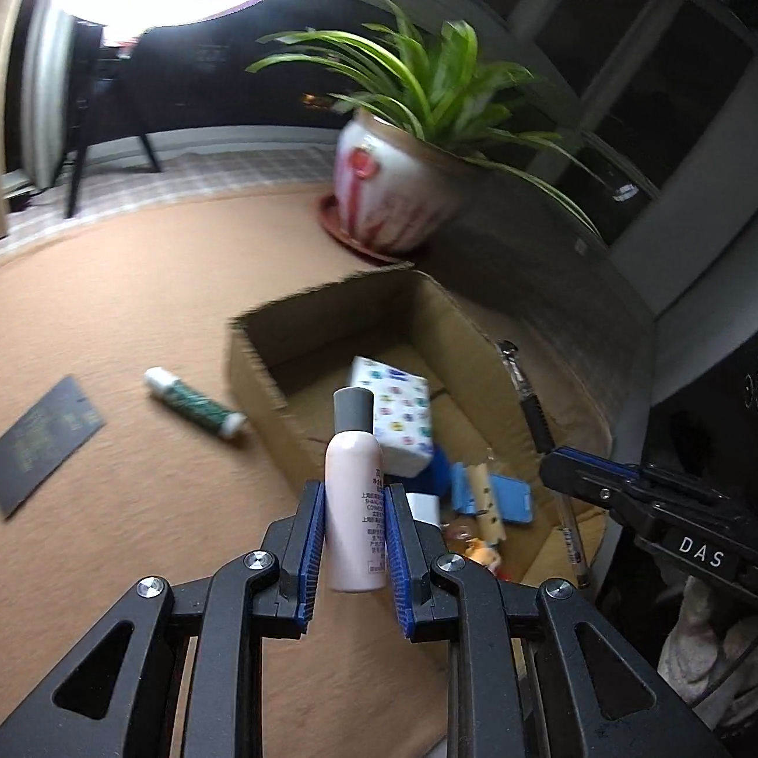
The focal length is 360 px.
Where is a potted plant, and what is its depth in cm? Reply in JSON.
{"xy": [428, 109], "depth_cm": 24.2}
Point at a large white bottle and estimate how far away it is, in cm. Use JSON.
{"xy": [353, 453], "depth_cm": 11.7}
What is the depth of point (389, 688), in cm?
16.5
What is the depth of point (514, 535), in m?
0.25
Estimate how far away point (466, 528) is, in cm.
23.2
